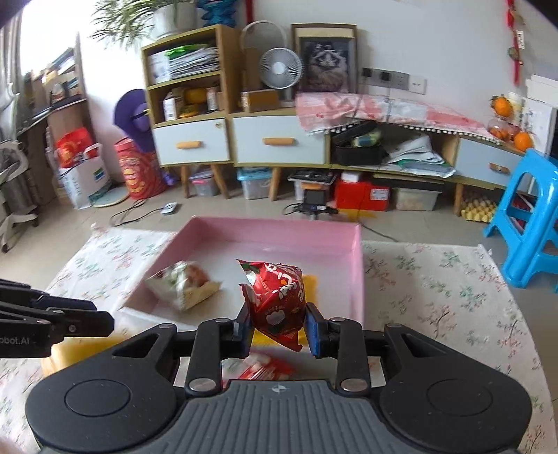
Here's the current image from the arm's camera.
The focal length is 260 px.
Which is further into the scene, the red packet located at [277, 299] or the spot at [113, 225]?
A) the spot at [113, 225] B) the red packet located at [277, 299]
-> A
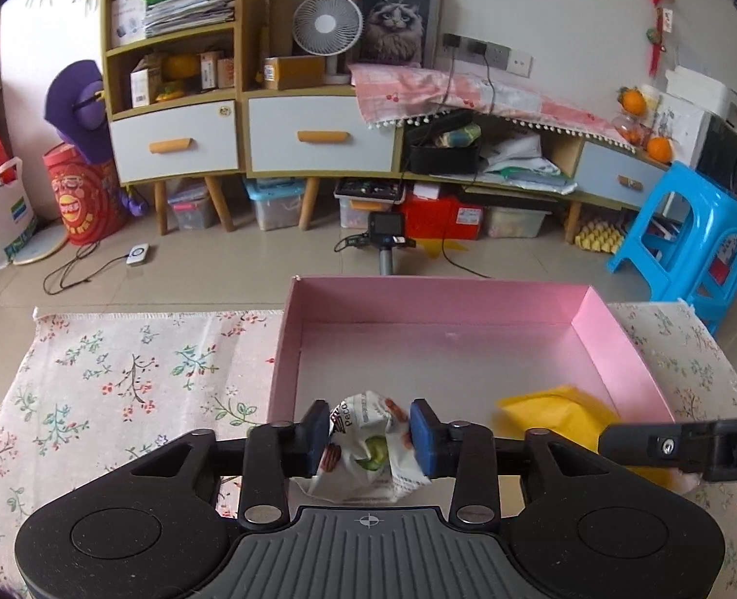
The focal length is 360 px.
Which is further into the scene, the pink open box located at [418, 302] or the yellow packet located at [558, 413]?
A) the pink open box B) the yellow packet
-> A
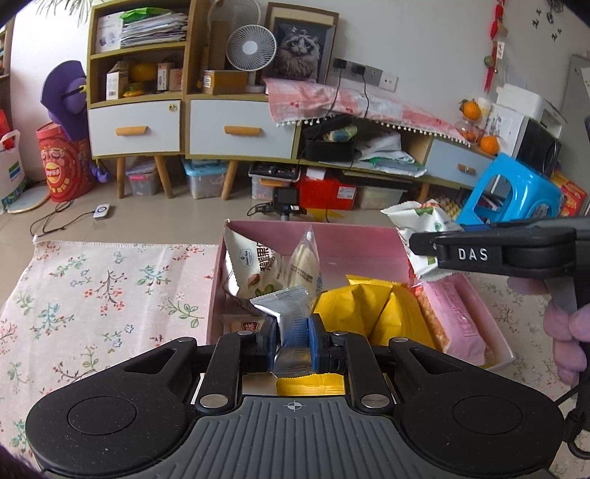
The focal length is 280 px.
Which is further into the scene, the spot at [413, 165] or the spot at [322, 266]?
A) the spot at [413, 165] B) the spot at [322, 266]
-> A
